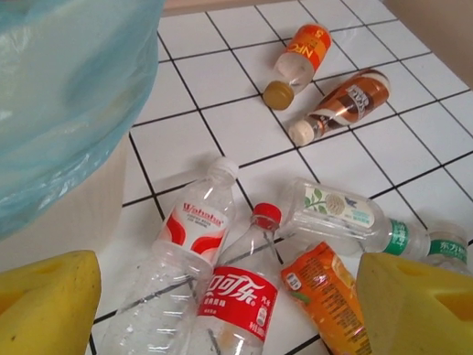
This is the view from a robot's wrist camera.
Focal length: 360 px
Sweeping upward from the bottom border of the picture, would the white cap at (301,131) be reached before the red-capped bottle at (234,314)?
No.
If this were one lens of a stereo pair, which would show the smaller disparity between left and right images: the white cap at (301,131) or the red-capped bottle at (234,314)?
The white cap.
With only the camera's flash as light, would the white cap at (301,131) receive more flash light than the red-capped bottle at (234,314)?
No.
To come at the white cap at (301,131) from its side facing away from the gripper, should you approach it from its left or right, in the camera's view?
Right.
